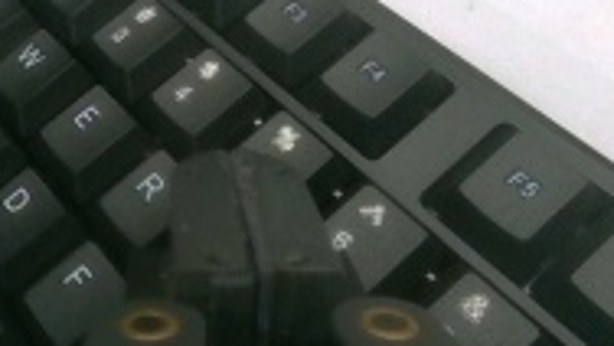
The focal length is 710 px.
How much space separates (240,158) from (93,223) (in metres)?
0.03

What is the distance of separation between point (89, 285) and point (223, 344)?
0.04m

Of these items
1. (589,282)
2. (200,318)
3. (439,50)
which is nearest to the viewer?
(200,318)

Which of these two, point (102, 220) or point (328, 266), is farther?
point (102, 220)

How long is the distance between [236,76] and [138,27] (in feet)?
0.07

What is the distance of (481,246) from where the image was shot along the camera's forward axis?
0.360 ft

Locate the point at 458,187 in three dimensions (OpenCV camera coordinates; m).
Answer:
(0.022, 0.002, 0.112)

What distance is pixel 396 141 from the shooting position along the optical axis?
11.9cm

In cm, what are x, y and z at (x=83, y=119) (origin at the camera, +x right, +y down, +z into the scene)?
(-4.0, -1.0, 12.1)

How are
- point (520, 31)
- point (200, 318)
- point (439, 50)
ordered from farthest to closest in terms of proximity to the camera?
point (520, 31) → point (439, 50) → point (200, 318)

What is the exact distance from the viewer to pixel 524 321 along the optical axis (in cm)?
10.4

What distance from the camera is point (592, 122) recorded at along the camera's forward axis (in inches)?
5.42

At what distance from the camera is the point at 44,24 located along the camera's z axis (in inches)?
5.39

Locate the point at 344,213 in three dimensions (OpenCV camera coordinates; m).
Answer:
(0.005, 0.006, 0.111)

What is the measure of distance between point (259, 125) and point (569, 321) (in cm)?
5.4

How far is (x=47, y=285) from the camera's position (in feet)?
0.35

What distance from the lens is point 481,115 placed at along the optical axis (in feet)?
0.39

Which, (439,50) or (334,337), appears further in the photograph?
(439,50)

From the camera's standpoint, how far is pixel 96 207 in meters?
0.11

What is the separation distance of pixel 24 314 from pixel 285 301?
54mm

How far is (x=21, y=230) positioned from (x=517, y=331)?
0.08 meters

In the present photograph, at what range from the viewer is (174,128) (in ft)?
0.39

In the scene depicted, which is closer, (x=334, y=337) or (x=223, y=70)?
(x=334, y=337)
